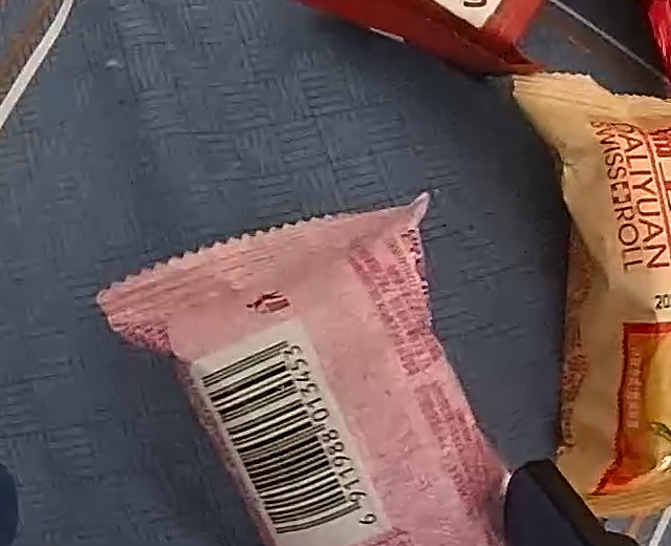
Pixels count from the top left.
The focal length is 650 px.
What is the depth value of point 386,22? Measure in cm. Roughly 15 centimetres.
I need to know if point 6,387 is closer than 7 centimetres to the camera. No
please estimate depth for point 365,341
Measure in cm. Point 365,341 sits about 12 centimetres away.
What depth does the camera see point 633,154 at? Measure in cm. Roughly 13 centimetres from the viewpoint.
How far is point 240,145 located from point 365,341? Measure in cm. About 7 centimetres apart.
